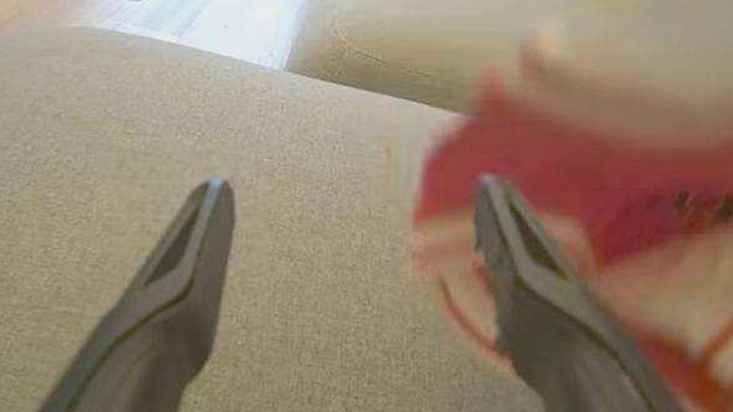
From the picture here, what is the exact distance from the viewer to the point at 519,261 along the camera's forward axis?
0.282ft

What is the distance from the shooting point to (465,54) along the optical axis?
70.2 centimetres

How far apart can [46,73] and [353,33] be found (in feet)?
1.260

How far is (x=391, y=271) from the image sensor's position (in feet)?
1.014

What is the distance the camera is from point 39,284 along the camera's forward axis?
0.820 feet

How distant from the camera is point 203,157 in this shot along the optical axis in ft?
1.136

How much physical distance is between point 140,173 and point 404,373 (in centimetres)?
17.0

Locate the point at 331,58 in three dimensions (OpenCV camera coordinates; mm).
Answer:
(-39, -168, 686)

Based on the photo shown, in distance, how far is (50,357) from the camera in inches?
8.92

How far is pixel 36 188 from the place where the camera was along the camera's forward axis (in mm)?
294

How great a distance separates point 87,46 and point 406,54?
1.167 feet

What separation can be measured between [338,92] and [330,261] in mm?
216

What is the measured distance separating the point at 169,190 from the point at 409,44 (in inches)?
17.34

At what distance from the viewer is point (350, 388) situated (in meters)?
0.252

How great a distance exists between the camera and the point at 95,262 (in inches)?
10.49

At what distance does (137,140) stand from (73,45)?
14.4cm

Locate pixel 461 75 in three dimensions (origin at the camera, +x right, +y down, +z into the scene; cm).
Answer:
(10.8, -14.7, 68.5)

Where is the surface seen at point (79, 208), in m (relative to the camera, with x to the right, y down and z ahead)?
(-0.136, 0.001, 0.289)
